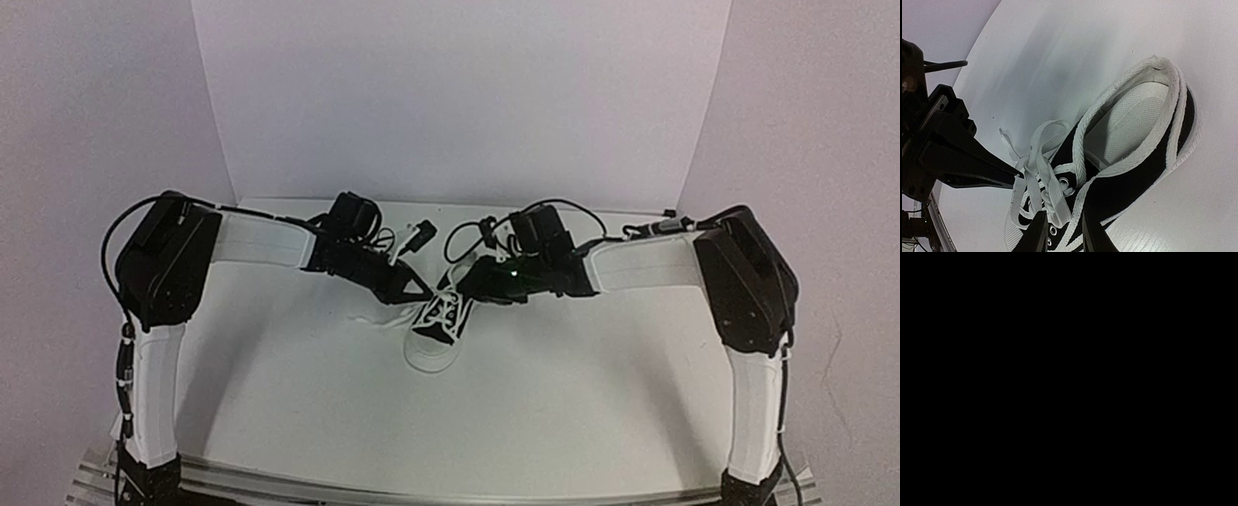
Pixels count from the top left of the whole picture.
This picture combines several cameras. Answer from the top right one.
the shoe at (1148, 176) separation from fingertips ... 54 millimetres.
